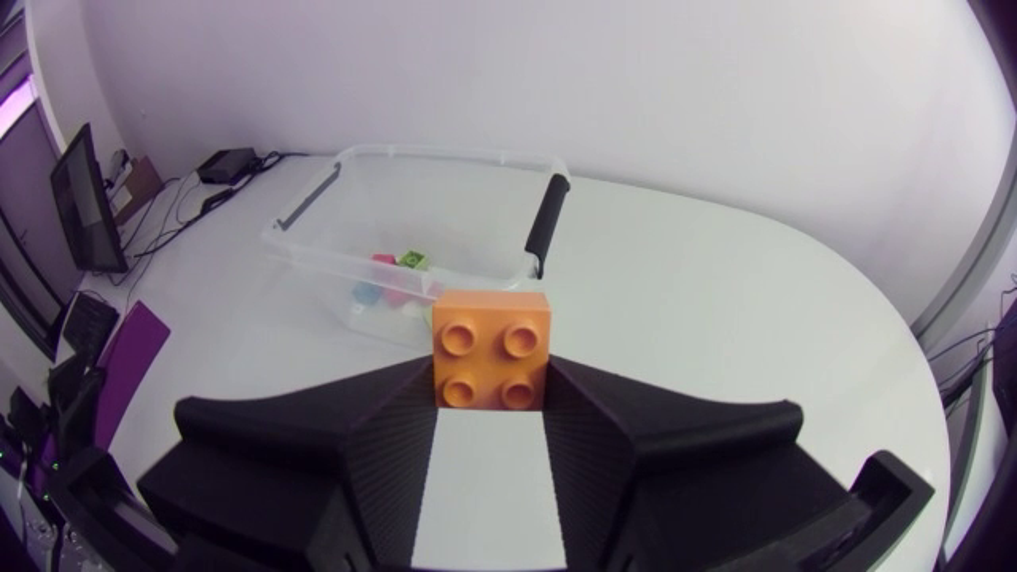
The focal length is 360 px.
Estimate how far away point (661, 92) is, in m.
0.47
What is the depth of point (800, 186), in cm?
46.3
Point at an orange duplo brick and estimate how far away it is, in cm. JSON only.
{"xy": [494, 348], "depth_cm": 9.3}
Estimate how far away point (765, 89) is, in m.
0.38
